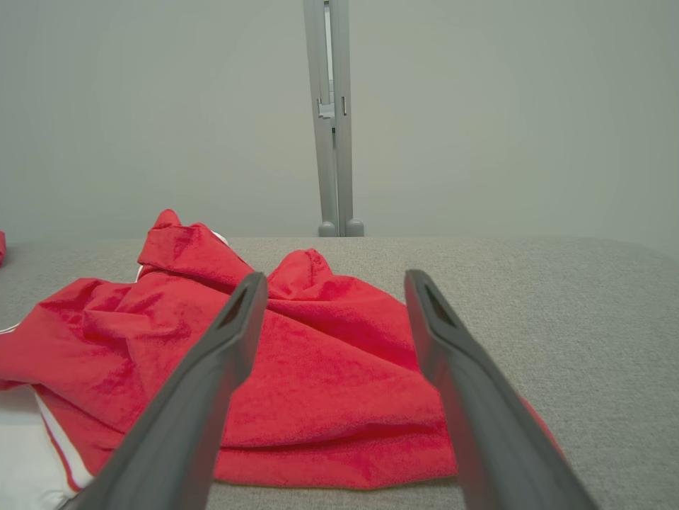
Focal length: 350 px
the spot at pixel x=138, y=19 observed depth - 57.0 cm
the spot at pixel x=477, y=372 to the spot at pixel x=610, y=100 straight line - 68.0 cm
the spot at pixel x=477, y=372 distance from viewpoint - 7.4 cm
